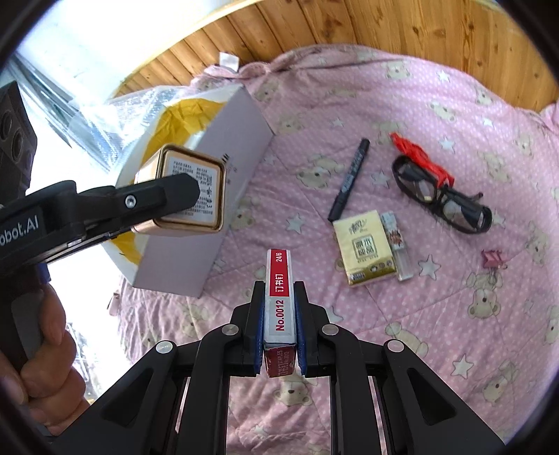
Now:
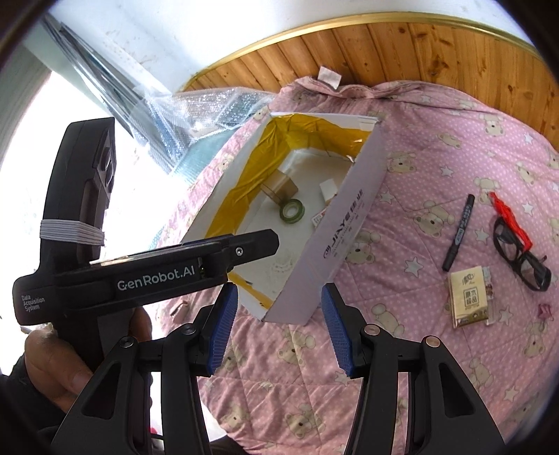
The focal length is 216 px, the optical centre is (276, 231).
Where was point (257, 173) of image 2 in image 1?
hidden
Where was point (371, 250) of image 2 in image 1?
[251, 213]
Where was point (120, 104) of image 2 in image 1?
[60, 119]
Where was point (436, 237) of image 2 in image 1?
[322, 189]
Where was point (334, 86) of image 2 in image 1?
[235, 69]
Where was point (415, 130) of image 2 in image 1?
[307, 91]
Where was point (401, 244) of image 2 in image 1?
[282, 202]
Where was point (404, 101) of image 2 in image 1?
[300, 68]
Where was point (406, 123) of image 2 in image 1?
[298, 86]
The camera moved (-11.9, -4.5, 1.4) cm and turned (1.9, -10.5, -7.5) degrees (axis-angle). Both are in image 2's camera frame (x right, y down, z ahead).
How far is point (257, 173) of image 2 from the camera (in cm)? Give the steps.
In image 1: hidden, so can't triangulate
Depth ≈ 42.2 cm
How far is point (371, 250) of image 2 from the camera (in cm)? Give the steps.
In image 1: (251, 213)
Lens distortion: too large to triangulate
Depth ≈ 30.5 cm
